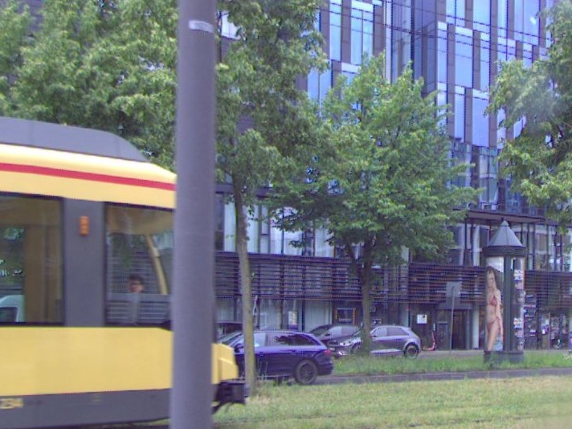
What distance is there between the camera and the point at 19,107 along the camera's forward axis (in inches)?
337

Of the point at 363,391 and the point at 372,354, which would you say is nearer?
the point at 363,391

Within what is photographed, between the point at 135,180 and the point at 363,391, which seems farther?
the point at 363,391

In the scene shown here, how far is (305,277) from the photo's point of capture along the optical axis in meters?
43.7

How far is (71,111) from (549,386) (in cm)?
1093

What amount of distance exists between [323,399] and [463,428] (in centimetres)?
415

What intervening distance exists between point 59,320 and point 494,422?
540 cm

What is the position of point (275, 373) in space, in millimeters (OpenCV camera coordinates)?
(-115, 1849, 9427)

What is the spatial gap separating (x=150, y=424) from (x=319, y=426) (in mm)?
2067

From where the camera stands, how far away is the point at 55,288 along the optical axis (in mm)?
8215

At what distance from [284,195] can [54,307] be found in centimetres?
2138

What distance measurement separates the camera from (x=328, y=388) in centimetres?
1508

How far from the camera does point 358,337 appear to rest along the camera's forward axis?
96.2 ft

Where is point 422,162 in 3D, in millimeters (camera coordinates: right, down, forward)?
(4983, -1788, 28836)

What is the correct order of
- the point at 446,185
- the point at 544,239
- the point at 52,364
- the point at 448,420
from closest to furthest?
the point at 52,364 → the point at 448,420 → the point at 446,185 → the point at 544,239

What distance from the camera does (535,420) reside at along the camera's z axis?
9.88m

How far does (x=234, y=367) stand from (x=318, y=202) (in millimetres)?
21389

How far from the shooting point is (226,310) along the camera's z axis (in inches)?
367

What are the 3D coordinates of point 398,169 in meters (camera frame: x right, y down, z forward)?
(4.25, -1.57, 29.79)

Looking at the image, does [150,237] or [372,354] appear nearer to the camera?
[150,237]

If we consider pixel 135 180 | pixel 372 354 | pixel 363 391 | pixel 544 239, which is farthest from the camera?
pixel 544 239

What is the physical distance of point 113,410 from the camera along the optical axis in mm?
8158

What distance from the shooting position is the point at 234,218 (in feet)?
31.6
